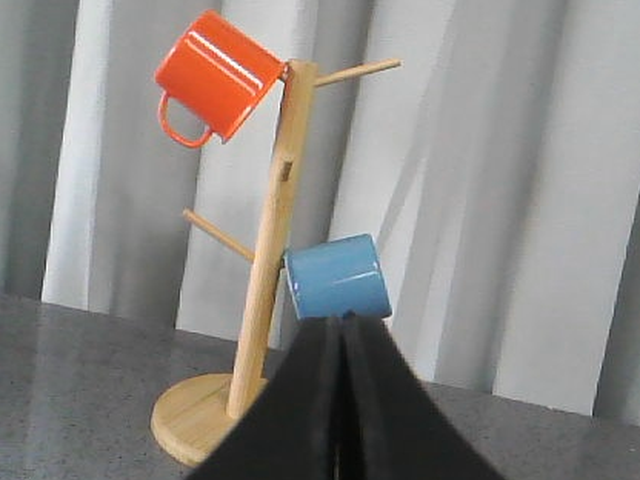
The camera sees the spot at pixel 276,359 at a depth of 73.1 centimetres.
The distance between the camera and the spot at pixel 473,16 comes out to 63.7 centimetres.
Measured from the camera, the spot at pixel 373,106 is 67.9 centimetres away.
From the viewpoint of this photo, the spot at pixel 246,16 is 66.4 centimetres away.
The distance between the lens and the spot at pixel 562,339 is 71.3 centimetres.
